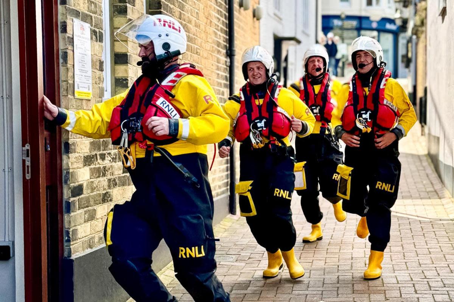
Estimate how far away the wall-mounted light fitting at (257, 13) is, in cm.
1208.6
